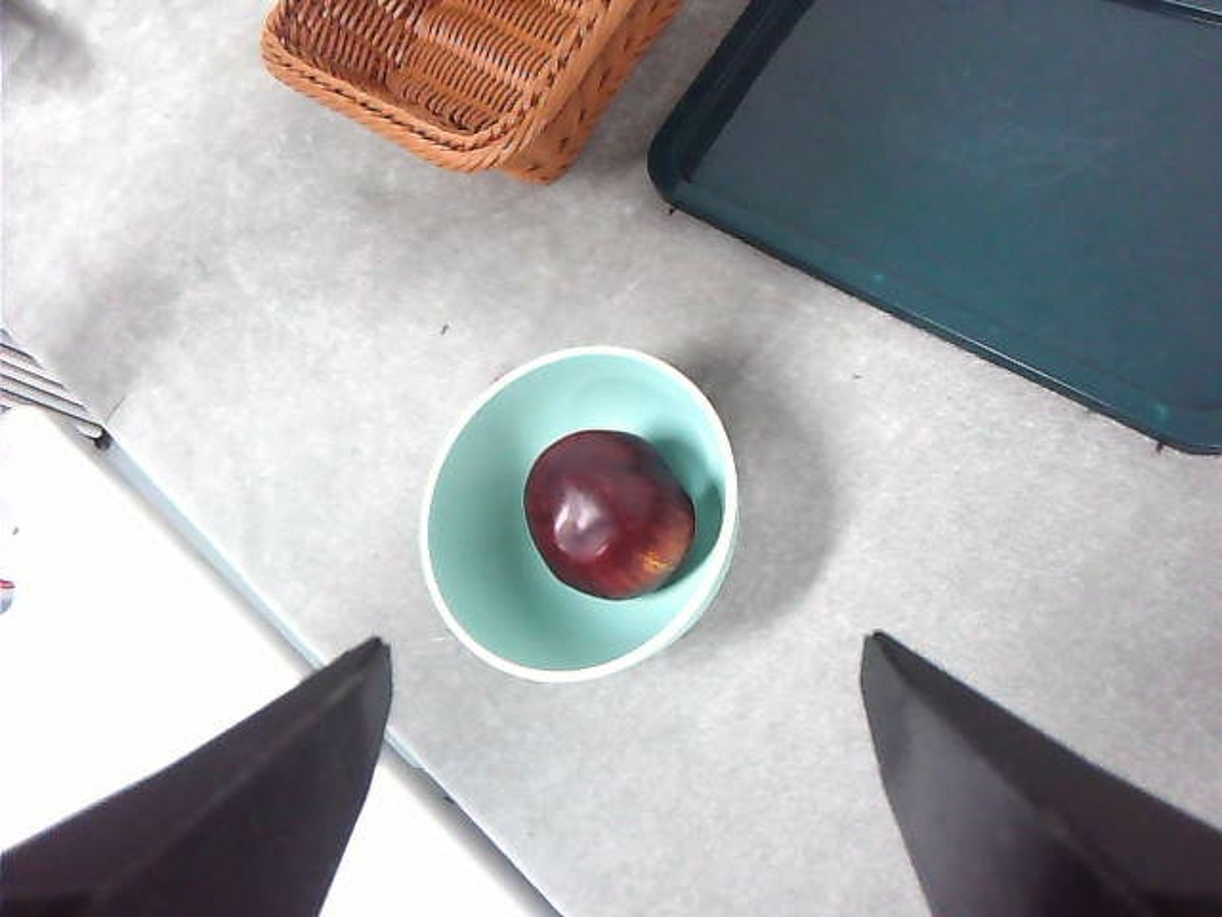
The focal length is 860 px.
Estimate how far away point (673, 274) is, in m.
0.380
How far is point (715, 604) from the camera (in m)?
0.329
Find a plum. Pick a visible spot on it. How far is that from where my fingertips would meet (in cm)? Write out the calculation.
Where the fingertips would meet: at (632, 662), depth ~ 12.3 cm
Plum: at (608, 512), depth ~ 28.5 cm
Ahead = object depth - fingertip depth = 28.5 - 12.3 = 16.2 cm
Right of the fingertips ~ -0.7 cm
Down from the fingertips ~ -1.1 cm
Total distance = sqrt(ahead**2 + right**2 + down**2) = sqrt(16.2**2 + (-0.7)**2 + (-1.1)**2) = 16.3 cm
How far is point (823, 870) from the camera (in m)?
0.287
